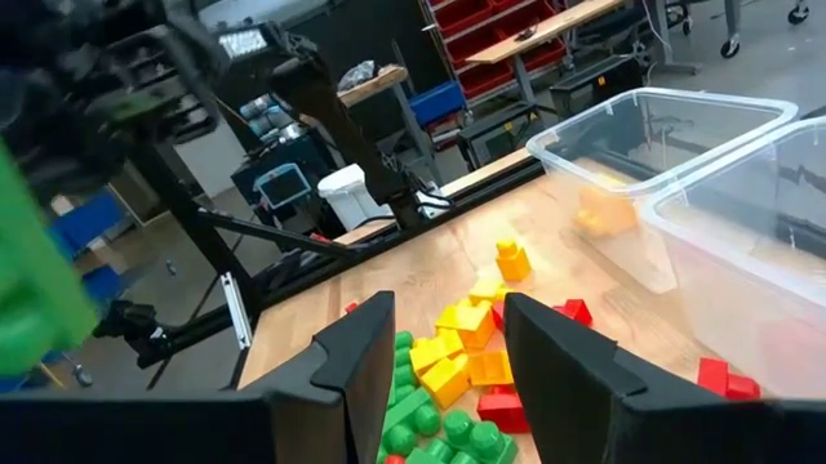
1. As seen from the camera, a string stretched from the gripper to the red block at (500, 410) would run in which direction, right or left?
right
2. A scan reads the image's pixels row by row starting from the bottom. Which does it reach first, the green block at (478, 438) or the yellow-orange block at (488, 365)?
the green block
